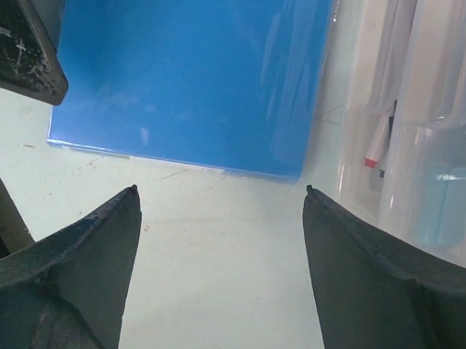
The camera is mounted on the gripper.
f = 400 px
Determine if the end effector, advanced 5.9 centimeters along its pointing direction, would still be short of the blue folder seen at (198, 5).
Yes.
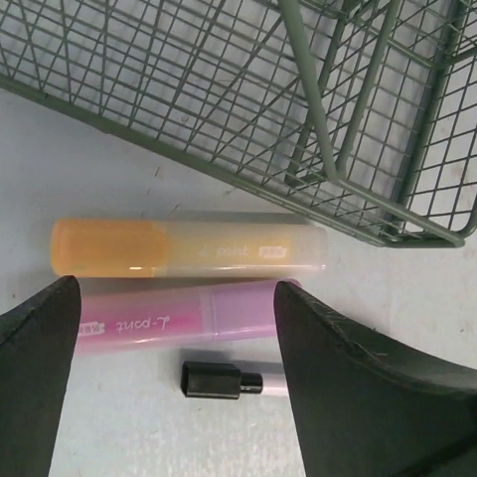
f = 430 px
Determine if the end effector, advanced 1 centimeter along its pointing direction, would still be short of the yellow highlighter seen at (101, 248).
Yes.
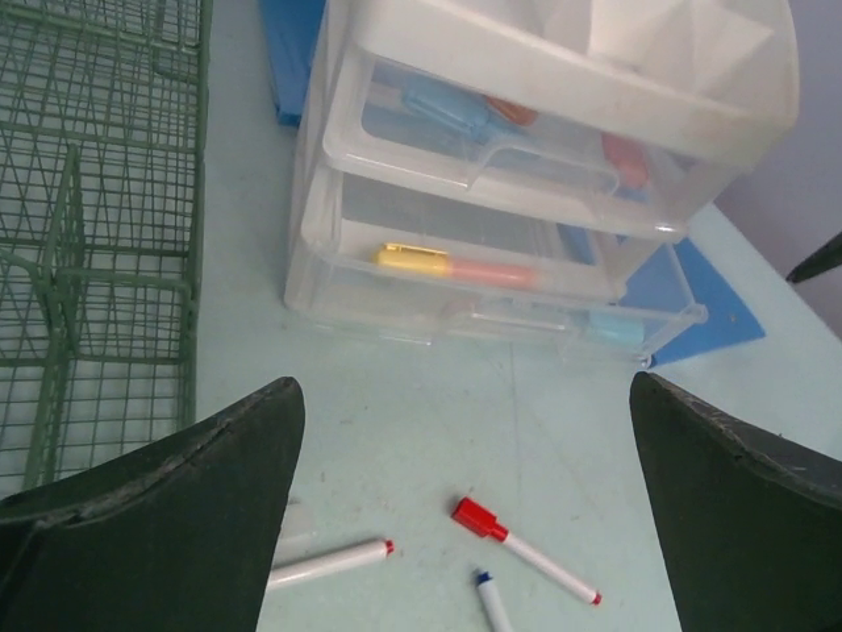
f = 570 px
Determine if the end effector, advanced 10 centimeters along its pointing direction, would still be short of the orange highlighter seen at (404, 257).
Yes.
